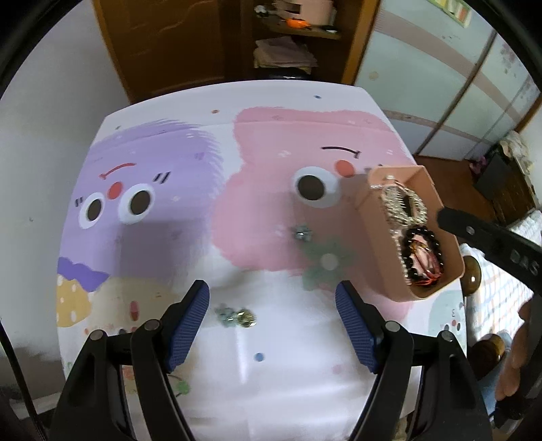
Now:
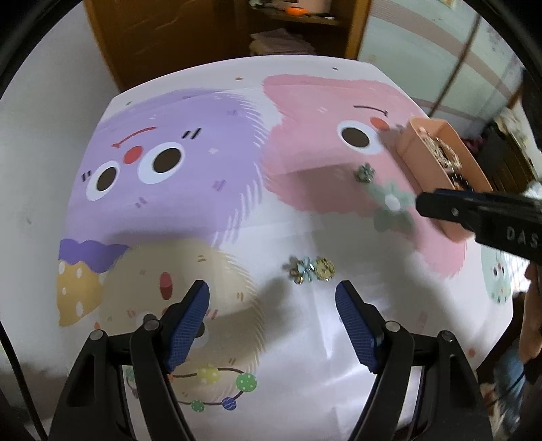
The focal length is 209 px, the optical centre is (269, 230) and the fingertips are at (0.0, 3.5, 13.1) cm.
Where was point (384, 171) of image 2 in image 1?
[330, 227]
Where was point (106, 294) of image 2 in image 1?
[93, 309]
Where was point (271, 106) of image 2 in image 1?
[235, 149]
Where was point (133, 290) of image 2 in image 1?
[112, 309]
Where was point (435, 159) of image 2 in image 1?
[390, 217]
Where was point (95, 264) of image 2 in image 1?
[85, 284]
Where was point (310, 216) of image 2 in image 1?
[243, 271]
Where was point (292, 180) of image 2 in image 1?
[235, 235]
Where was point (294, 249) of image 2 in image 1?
[225, 298]
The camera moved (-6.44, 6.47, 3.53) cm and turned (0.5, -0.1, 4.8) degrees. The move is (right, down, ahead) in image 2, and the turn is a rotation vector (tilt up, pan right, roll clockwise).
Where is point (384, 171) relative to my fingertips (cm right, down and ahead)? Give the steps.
Same point in image 1: (330, 227)
Lens distortion: too large to triangulate
Depth ≈ 22.4 cm
Right of the camera ≈ 14.2 cm
Down from the camera ≈ -7.3 cm
From the fingertips = (right, down, depth) - fingertips = (14.2, -7.3, 22.4) - (0.0, 3.5, 13.1) = (14.2, -10.8, 9.3) cm
Is that point where the fingertips would close? no
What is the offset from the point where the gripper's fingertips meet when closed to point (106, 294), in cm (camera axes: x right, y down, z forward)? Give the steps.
Same point in image 1: (93, 309)
Lens distortion: too large to triangulate
Depth ≈ 16.2 cm
Right of the camera ≈ -17.2 cm
Down from the camera ≈ 6.7 cm
From the fingertips = (right, down, depth) - fingertips = (-17.2, 6.7, 16.2) - (0.0, 3.5, 13.1) = (-17.2, 3.2, 3.1) cm
Is that point where the fingertips would close? no
